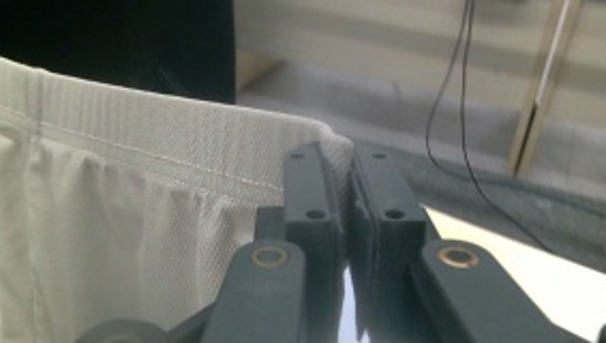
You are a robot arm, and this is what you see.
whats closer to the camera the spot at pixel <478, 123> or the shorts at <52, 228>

The shorts at <52, 228>

